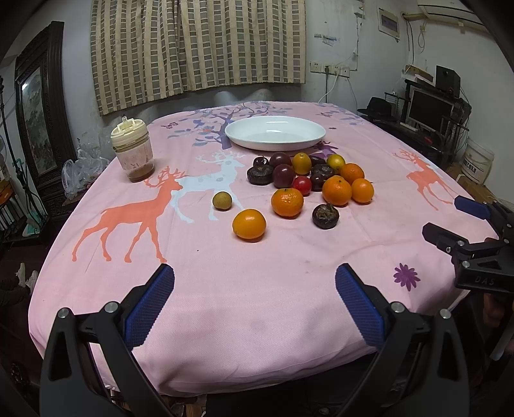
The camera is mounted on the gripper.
In the image, which direction should the lidded jar be nudged to increase its distance from the small tan fruit at (222, 200), left or right?
Left.

Starting at the lidded jar in the picture, which horizontal direction leads toward the small tan fruit at (222, 200), right or left?
Right.

